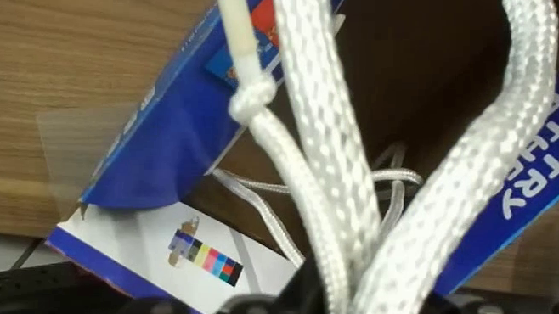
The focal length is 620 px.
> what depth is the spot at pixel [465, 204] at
14.8cm.
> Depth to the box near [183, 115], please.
29.4cm.
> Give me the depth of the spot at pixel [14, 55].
49.6cm.
